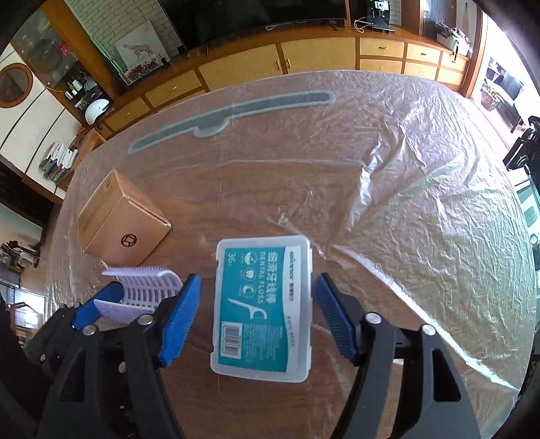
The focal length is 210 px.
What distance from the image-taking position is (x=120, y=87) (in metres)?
1.227

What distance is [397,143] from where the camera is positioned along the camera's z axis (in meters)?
0.149

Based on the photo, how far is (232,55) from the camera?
100.1cm

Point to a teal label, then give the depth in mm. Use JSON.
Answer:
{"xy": [262, 309], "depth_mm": 104}

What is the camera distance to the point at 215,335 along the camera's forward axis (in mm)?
102

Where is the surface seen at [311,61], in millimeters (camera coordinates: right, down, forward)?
(352, -1153, 1074)

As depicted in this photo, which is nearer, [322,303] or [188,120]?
[322,303]

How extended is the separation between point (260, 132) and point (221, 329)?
0.559 feet

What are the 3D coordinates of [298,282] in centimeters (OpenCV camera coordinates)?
(2.0, 2.9, 10.6)

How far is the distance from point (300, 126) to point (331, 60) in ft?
4.823

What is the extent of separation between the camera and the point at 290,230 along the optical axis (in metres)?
0.144

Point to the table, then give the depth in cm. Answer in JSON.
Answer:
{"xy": [422, 189], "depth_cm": 12.9}

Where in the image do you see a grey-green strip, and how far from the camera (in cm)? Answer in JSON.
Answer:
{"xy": [233, 114], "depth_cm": 20.8}

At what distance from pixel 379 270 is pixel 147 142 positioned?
295mm

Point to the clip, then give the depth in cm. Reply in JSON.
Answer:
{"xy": [141, 293], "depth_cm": 13.9}

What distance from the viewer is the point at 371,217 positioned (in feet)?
0.436

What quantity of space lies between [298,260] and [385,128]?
0.156 m

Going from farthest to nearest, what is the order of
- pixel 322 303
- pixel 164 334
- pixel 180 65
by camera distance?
pixel 180 65 → pixel 322 303 → pixel 164 334

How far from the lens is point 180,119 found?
23.4cm

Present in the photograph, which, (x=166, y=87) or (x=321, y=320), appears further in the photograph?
(x=166, y=87)

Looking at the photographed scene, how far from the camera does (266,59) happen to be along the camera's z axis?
105.5 centimetres
